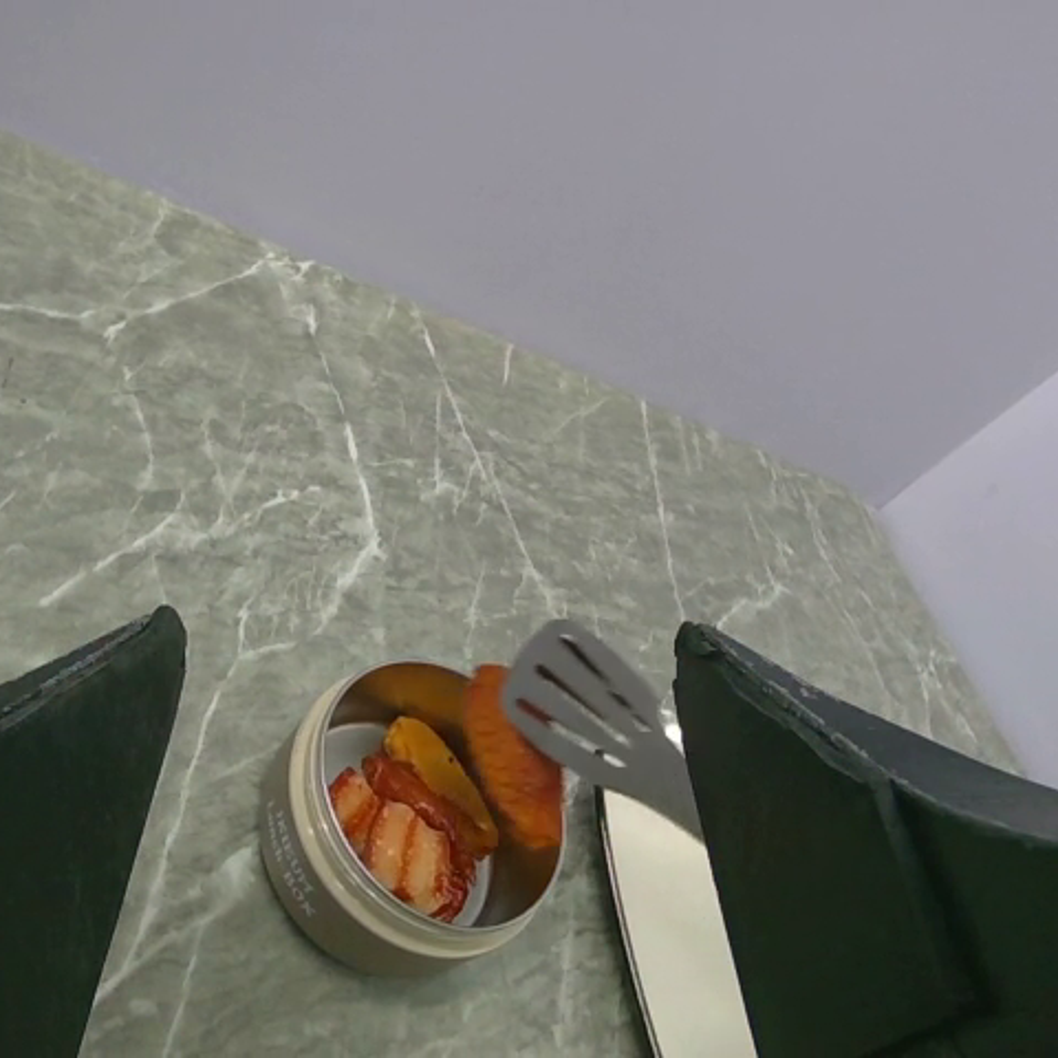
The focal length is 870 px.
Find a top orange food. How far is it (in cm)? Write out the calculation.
Location: (519, 776)
Opposite edges: (470, 684), (556, 845)
Size in the image = sqrt((556 - 470)**2 + (845 - 684)**2) = 183 px
True size ~ 7.3 cm
Distance from the camera = focal length * true size / size in the image = 870 * 7.3 / 183 = 34.7 cm
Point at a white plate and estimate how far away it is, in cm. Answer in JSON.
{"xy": [662, 876], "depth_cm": 41.0}
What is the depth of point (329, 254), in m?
0.63
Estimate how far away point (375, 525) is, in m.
0.48
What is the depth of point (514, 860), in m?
0.35
